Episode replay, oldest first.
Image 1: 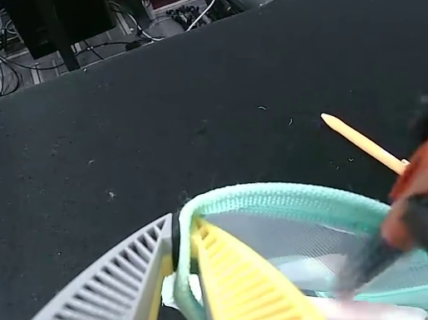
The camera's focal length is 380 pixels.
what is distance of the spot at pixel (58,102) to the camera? around 0.383 metres
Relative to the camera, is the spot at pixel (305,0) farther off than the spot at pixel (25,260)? yes
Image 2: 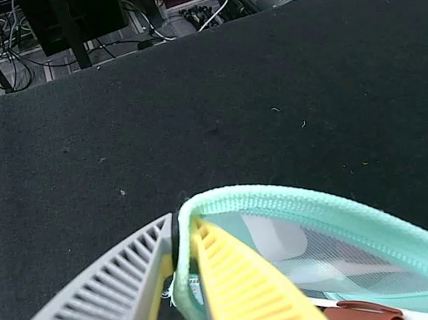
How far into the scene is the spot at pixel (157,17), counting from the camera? around 1.597 metres
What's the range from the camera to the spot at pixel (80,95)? around 0.343 metres
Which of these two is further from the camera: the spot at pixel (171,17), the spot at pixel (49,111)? the spot at pixel (171,17)
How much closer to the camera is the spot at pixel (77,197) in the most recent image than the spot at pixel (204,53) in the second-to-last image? 0.089 metres
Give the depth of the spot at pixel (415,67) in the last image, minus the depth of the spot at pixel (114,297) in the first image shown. 0.251 metres
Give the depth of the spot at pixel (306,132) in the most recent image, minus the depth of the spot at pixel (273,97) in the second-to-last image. -0.053 metres
